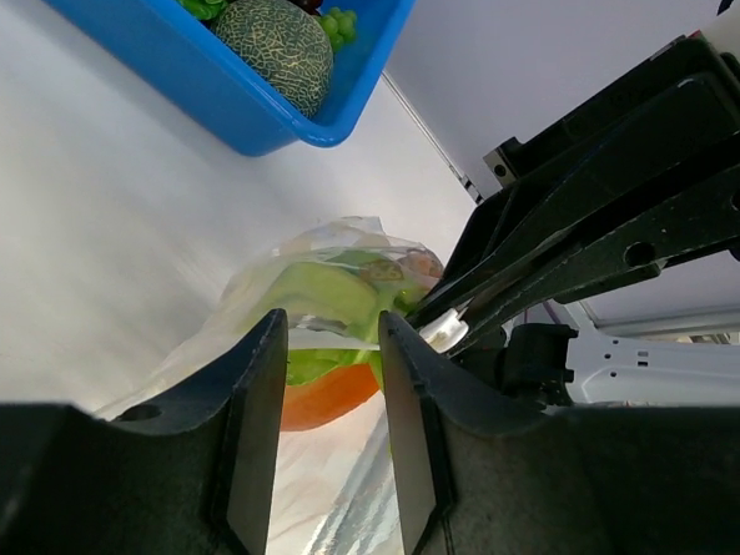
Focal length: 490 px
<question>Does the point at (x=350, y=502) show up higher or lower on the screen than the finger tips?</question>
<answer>lower</answer>
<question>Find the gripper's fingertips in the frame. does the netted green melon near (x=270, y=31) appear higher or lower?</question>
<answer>higher</answer>
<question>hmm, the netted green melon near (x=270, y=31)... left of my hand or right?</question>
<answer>left</answer>
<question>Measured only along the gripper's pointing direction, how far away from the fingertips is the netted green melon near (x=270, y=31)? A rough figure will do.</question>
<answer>0.31 meters</answer>
